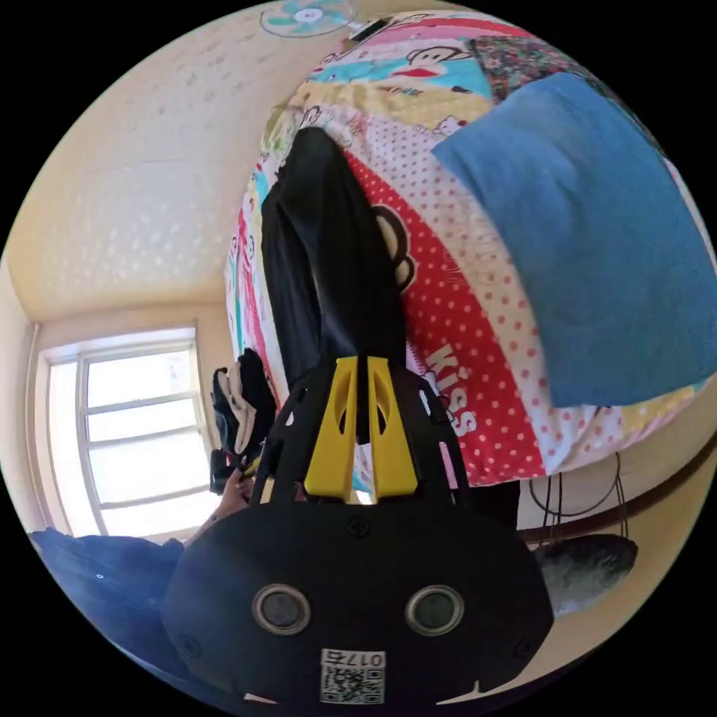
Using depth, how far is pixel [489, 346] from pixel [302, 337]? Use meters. 0.368 meters
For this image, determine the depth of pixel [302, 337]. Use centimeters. 44.5 centimeters
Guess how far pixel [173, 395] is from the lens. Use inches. 49.9 inches
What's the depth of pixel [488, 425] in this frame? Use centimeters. 17.7 centimeters
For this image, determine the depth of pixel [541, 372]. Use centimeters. 13.9 centimeters
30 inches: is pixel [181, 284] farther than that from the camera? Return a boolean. true
